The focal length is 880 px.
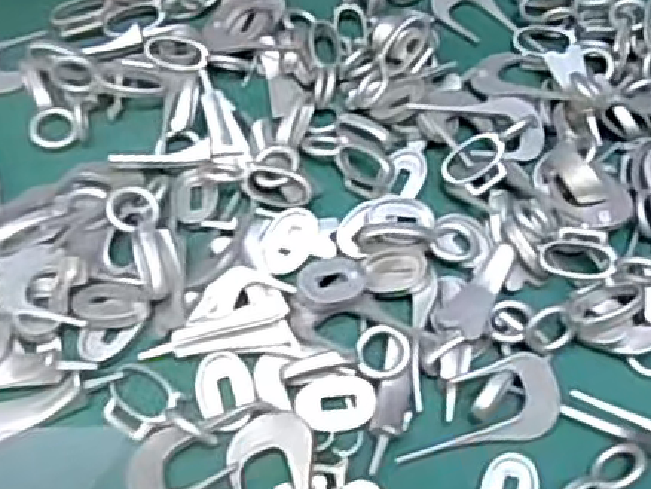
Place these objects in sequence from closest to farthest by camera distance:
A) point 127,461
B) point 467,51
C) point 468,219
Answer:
point 127,461 → point 468,219 → point 467,51

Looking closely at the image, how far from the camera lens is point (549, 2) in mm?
571

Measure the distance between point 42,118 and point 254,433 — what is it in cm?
23.3

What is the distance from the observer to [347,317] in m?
0.468

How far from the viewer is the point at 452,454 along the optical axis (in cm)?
43.1

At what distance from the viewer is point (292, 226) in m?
0.493

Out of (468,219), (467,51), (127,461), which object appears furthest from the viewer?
(467,51)

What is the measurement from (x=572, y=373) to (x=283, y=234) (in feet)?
0.561

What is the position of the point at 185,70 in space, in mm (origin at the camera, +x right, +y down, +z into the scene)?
(-85, -108, 552)

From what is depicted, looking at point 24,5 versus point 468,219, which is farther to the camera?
point 24,5

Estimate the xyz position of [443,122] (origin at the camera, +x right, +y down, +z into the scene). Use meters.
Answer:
(0.069, -0.071, 0.508)

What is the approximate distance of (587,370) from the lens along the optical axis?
447 mm

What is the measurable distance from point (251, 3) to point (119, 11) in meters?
0.085

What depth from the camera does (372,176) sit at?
0.513 metres

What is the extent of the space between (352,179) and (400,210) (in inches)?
1.45

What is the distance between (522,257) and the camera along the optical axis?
465 mm

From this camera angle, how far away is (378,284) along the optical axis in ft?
1.561

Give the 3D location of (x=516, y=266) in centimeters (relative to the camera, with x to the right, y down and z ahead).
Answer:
(10.4, 1.2, 47.5)

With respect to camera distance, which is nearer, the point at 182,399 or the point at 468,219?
the point at 182,399

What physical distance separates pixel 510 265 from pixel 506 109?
0.109m

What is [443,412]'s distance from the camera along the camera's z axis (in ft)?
1.438

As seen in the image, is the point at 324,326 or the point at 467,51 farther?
the point at 467,51

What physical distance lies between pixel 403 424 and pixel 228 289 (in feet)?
0.368
